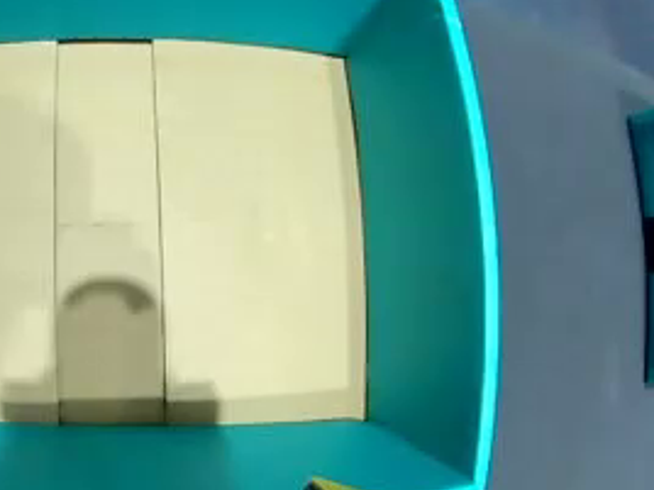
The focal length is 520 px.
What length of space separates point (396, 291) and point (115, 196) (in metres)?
0.19

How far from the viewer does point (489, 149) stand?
17.27 inches

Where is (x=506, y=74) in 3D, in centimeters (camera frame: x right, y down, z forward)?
(18.3, -16.1, 46.1)

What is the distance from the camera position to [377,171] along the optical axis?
355 mm

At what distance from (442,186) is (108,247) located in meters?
0.21

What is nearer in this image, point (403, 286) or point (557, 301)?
point (403, 286)

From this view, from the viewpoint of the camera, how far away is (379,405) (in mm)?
347

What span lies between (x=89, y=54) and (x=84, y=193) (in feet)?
0.33

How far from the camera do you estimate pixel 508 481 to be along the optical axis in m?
0.43

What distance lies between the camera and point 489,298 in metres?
0.25

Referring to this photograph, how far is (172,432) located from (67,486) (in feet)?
0.32

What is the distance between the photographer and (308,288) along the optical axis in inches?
14.02

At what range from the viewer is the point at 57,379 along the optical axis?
0.28 meters

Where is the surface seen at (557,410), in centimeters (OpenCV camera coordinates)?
(23.8, 14.5, 45.4)

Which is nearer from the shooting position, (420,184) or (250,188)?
(420,184)

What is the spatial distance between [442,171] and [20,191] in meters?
0.26

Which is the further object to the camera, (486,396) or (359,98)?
(359,98)

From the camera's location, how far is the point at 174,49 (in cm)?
33.5

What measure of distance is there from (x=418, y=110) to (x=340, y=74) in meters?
0.10

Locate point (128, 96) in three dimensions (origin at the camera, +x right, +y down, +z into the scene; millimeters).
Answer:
(-127, -103, 320)

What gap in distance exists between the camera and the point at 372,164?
36.2 cm

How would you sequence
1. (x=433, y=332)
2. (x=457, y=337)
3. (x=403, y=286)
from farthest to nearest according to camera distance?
(x=403, y=286) → (x=433, y=332) → (x=457, y=337)

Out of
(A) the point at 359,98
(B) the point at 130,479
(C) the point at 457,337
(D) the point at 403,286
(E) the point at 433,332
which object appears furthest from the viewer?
(A) the point at 359,98
